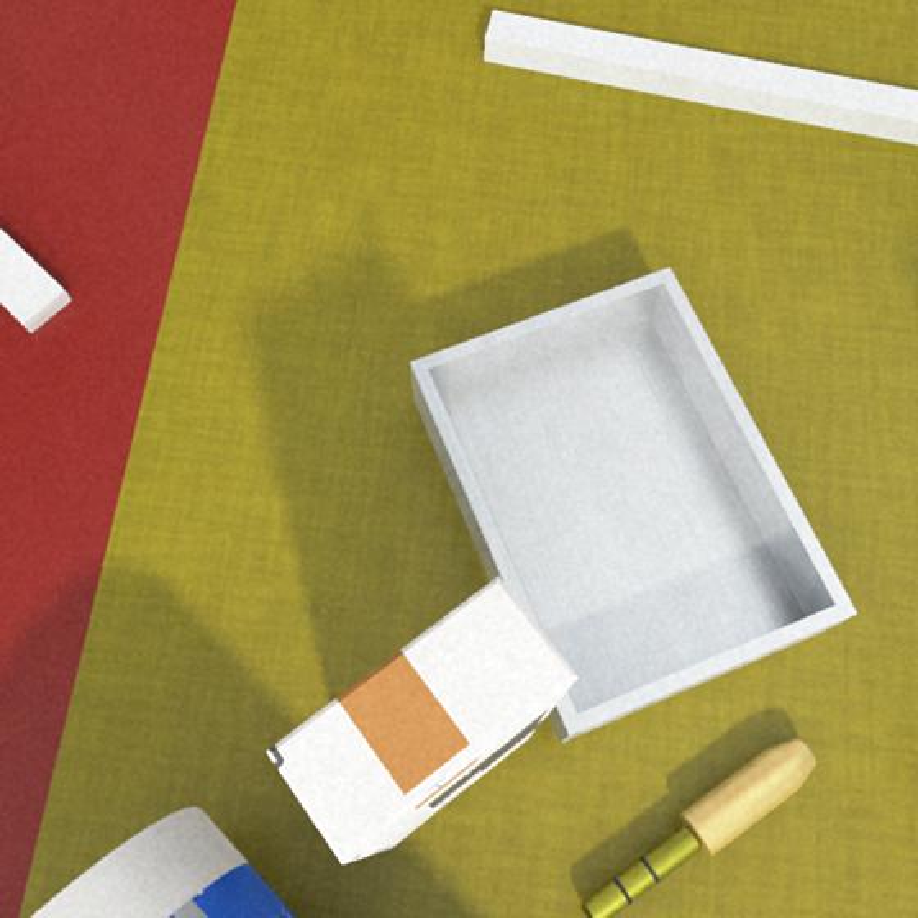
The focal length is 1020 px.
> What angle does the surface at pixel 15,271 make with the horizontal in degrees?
0
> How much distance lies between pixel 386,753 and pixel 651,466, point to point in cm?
14
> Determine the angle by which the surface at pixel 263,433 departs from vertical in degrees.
90
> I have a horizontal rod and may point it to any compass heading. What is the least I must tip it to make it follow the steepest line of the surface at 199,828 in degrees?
79
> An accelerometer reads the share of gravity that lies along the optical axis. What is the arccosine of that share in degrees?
20
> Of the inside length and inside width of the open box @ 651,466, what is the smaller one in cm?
6
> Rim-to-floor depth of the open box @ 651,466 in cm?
2
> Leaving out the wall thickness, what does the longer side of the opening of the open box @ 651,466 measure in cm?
9
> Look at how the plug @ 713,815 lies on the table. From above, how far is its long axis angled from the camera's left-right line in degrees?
34
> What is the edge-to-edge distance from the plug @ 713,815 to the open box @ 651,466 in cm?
2
